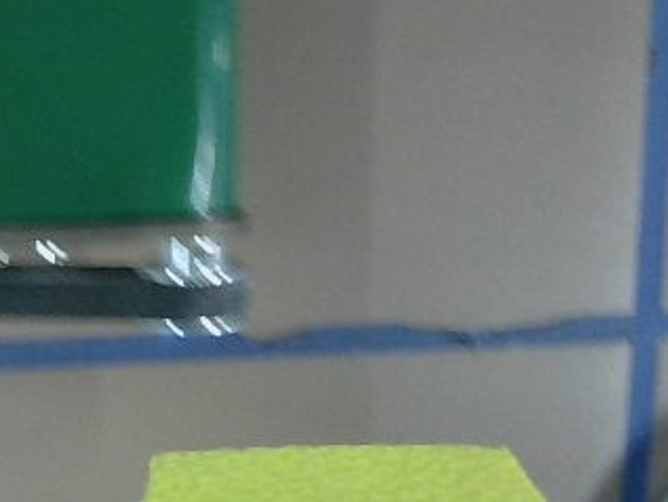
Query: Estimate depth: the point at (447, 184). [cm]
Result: 31.1
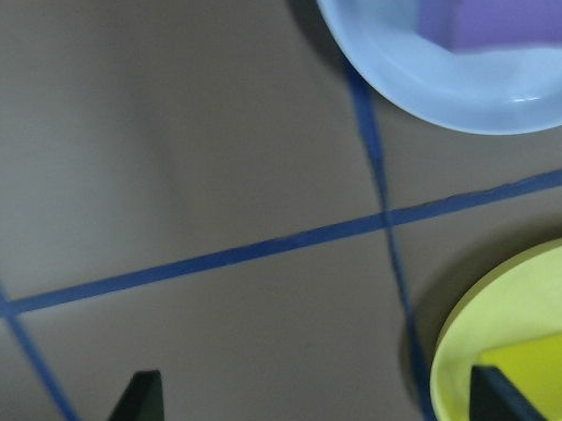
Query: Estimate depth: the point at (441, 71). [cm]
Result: 25.5
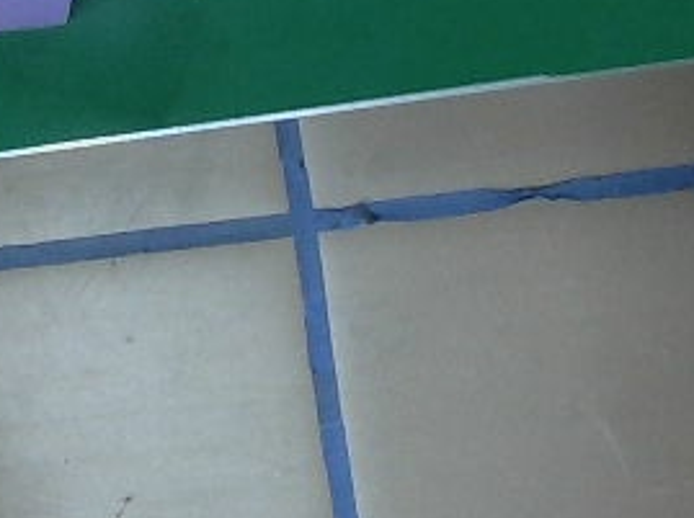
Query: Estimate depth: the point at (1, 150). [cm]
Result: 42.3
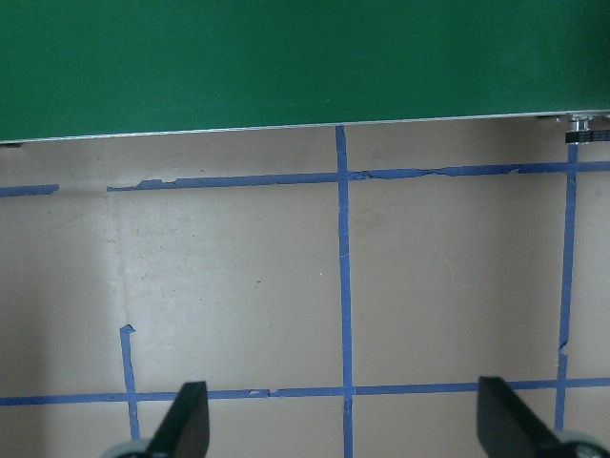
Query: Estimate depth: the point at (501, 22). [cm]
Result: 37.5
